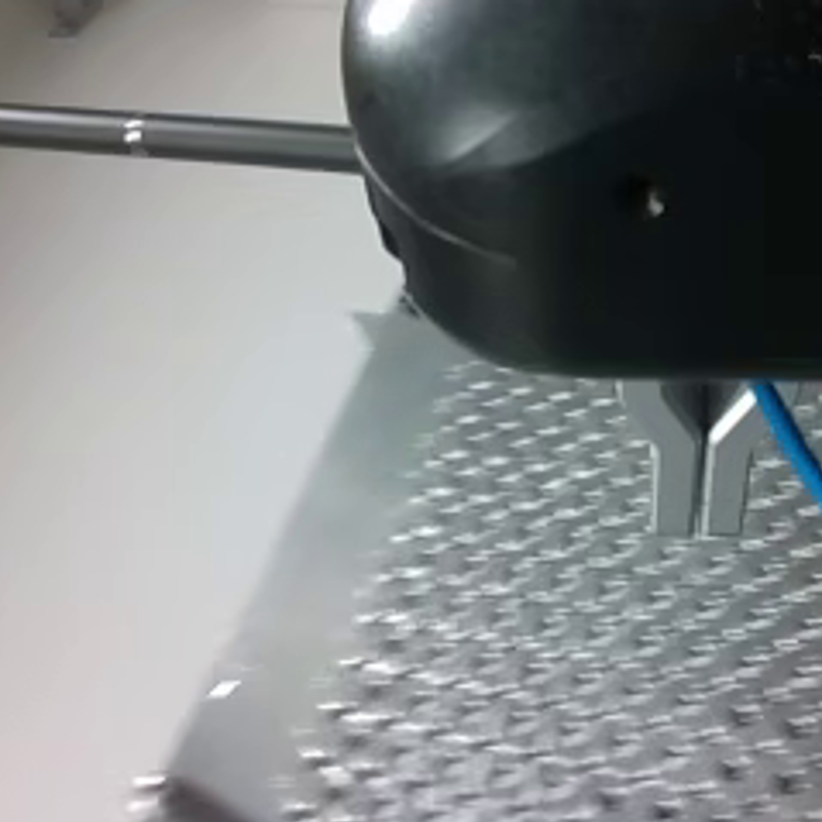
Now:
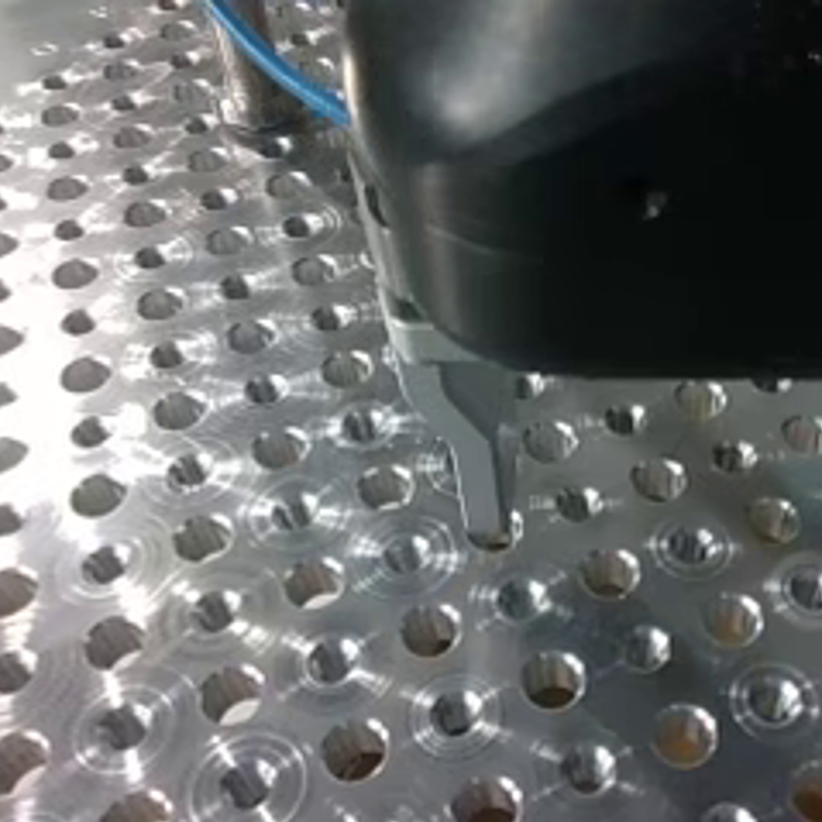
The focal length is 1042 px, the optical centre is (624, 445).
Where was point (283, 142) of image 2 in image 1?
out of view
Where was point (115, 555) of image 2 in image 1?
out of view
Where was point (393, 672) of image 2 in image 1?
out of view
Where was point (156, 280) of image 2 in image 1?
out of view
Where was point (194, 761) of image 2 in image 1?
out of view
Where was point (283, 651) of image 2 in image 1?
out of view
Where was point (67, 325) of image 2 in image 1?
out of view
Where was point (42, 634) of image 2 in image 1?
out of view
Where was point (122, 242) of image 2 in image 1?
out of view
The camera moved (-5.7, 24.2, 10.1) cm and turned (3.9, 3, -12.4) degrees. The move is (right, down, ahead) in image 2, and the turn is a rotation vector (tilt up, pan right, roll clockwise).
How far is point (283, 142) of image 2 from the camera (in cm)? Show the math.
In image 1: out of view, so can't triangulate
Depth ≈ 23.2 cm
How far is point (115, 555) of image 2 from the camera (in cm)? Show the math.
In image 1: out of view, so can't triangulate
Depth ≈ 16.3 cm
